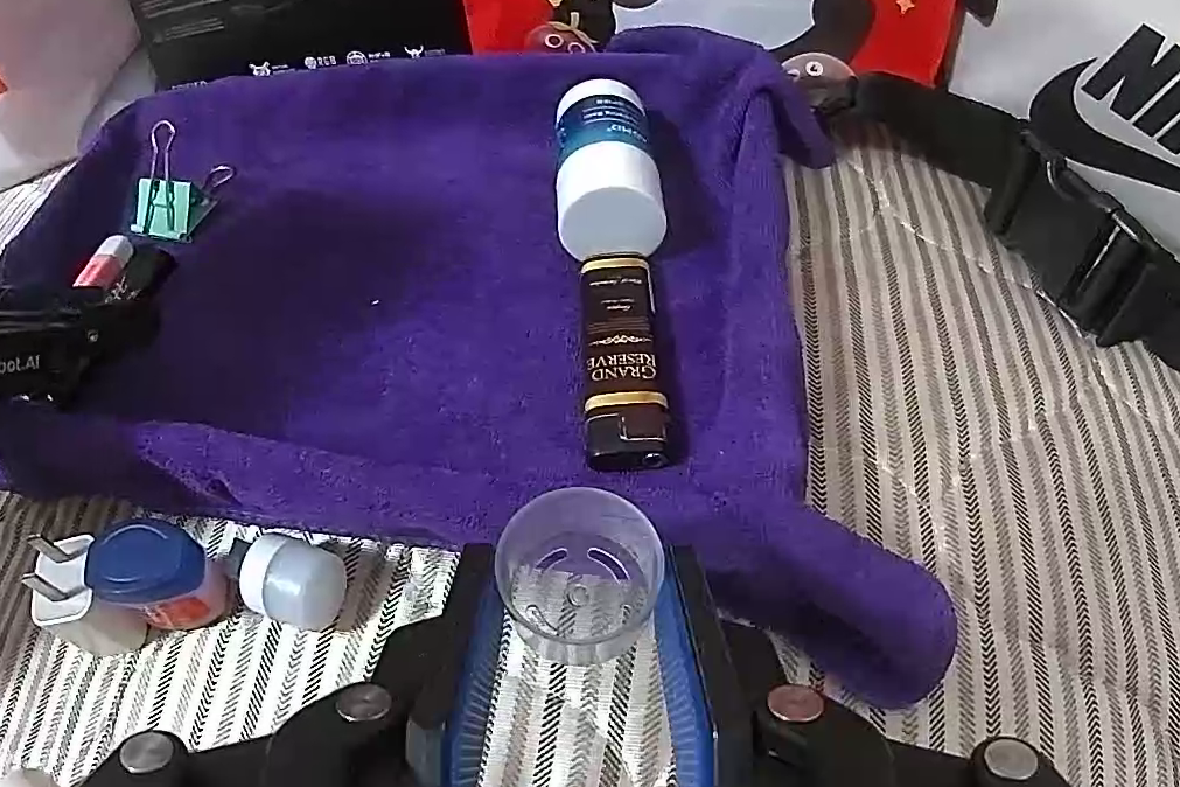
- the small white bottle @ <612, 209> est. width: 33 millimetres.
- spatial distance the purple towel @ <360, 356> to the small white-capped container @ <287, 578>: 88 millimetres.
